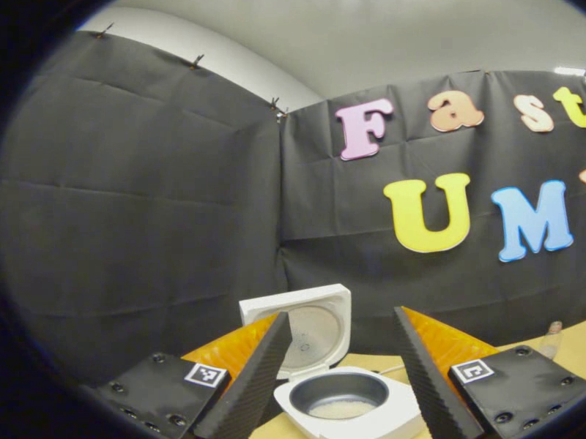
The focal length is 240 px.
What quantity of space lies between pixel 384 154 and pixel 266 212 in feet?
2.092

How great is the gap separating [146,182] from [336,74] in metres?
3.212

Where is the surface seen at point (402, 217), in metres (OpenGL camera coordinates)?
(0.425, 0.006, -0.839)

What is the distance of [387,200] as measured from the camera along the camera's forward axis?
0.894 metres

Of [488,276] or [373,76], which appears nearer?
[488,276]

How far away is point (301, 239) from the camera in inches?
42.77

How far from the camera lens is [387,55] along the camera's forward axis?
2054mm

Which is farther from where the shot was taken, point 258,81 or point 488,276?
point 258,81

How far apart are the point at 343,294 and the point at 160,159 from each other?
781 millimetres

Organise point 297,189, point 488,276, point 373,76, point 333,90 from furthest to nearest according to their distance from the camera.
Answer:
point 333,90
point 373,76
point 297,189
point 488,276

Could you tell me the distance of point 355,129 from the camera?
105.6 centimetres

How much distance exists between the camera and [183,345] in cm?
67.2

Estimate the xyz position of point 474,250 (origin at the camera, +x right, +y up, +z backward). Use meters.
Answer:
(0.648, -0.141, -0.656)

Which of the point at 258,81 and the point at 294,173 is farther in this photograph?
the point at 258,81

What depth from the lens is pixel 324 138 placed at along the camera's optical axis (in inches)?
45.33

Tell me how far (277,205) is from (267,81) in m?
2.544

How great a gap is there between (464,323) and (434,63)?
3148mm

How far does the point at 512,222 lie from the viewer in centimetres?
57.2

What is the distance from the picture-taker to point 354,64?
2431mm

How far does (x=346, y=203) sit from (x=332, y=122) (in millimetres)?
534

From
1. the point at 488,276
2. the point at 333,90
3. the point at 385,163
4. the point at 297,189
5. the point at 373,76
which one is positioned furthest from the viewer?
the point at 333,90

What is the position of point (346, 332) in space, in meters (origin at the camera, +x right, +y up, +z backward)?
(0.115, -0.314, -0.497)

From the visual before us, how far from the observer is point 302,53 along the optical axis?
2440 millimetres
